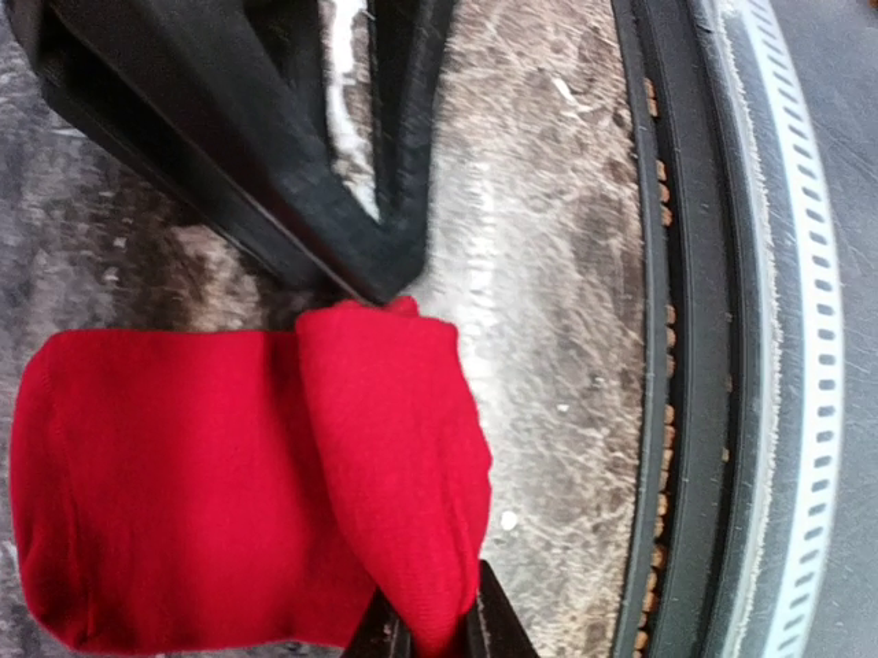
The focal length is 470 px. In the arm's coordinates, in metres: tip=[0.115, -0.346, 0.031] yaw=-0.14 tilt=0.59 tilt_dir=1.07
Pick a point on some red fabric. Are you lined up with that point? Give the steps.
Red fabric: at (221, 490)
Going straight down, the gripper lands at: (437, 576)
Offset right in the picture ~ -0.047 m
Offset up in the picture ~ 0.017 m
Picture right, in the arm's axes = (cos(yaw), sin(yaw)) = (cos(-0.14), sin(-0.14)) = (0.990, -0.140)
Picture up, in the arm's axes = (-sin(yaw), cos(yaw)) = (0.140, 0.990)
Move = offset right * picture right + offset up * picture up = -0.047 * (0.990, -0.140) + 0.017 * (0.140, 0.990) = (-0.044, 0.023) m
New position = tip + move = (0.115, -0.346) + (-0.044, 0.023) = (0.071, -0.323) m
Distance to move = sqrt((-0.044)**2 + 0.023**2) = 0.050 m
Lined up (within 0.02 m)? 0.050 >= 0.02, so no
